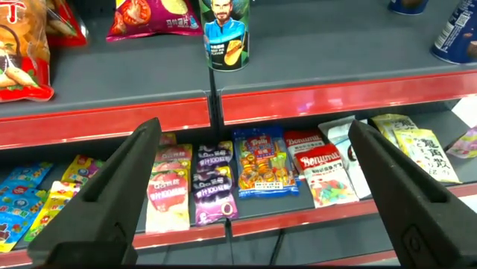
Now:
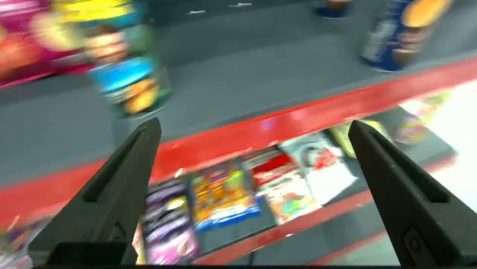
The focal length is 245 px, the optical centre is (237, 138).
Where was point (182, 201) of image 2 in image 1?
[227, 170]
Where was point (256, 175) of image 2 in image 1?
[300, 159]
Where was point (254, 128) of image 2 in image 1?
[320, 93]
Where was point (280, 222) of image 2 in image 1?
[317, 205]
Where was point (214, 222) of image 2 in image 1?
[256, 192]
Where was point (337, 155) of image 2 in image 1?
hidden
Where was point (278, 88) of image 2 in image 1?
[345, 65]
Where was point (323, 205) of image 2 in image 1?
[360, 199]
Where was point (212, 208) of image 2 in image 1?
[256, 179]
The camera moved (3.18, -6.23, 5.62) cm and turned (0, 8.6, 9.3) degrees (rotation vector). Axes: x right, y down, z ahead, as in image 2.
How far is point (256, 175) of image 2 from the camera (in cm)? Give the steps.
Match in image 1: (300, 159)
Lens distortion: small
Corrected for the turn = (300, 159) rotated by (0, -8.6, -9.3) degrees = (265, 151)
Shift in y = 151 - 175 = -24 px
Pixels from centre = 151 - 138 = 13 px
Depth = (focal length * move down - pixels from centre * move ahead) / shift = (245 * (-6.23) - 13 * 5.62) / (-24) = (-1526.35 - 73.06) / (-24) = -1599.41 / (-24) = 66.6 cm
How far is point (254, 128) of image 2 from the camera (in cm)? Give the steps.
Match in image 1: (320, 93)
Lens distortion: small
Corrected for the turn = (320, 93) rotated by (0, -8.6, -9.3) degrees = (273, 85)
Shift in y = 85 - 128 = -43 px
Pixels from centre = 85 - 138 = -53 px
Depth = (focal length * move down - pixels from centre * move ahead) / shift = (245 * (-6.23) - (-53) * 5.62) / (-43) = (-1526.35 - (-297.86)) / (-43) = -1228.49 / (-43) = 28.6 cm
